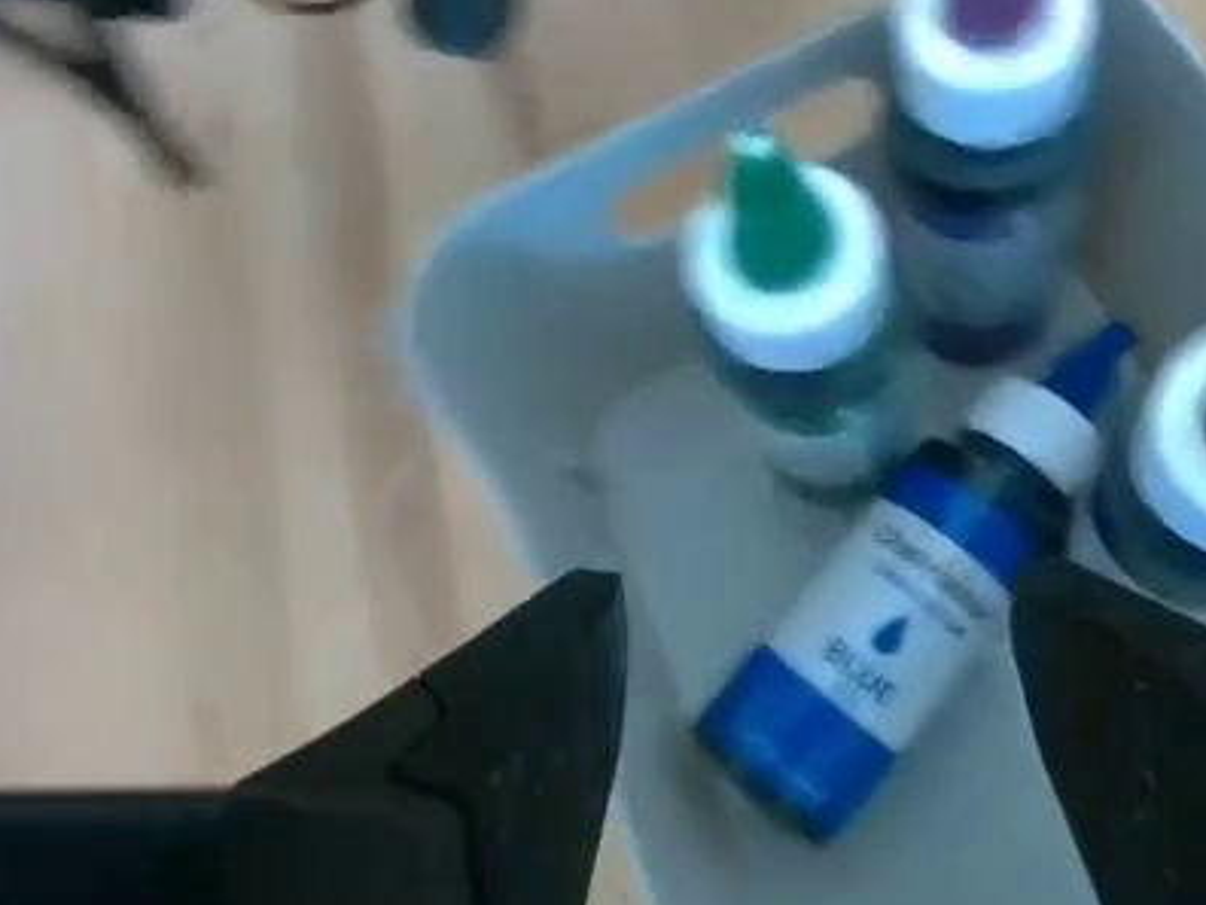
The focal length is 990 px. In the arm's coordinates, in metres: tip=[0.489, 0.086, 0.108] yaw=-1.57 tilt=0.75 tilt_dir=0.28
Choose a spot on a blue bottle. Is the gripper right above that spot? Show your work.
Blue bottle: at (902, 626)
Going straight down, the gripper lands at: (888, 661)
Offset right in the image: about 0.003 m
Offset up in the image: about 0.006 m
Image right, in the arm's axes = (cos(yaw), sin(yaw)) = (cos(-1.57), sin(-1.57)) = (0.001, -1.000)
Image up, in the arm's axes = (-sin(yaw), cos(yaw)) = (1.000, 0.001)
Move = offset right * image right + offset up * image up = 0.003 * (0.001, -1.000) + 0.006 * (1.000, 0.001) = (0.006, -0.003) m
New position = tip + move = (0.489, 0.086) + (0.006, -0.003) = (0.495, 0.083) m
Distance to move = sqrt(0.006^2 + (-0.003)^2) = 0.007 m
Lined up (within 0.02 m)? 0.007 < 0.02, so yes
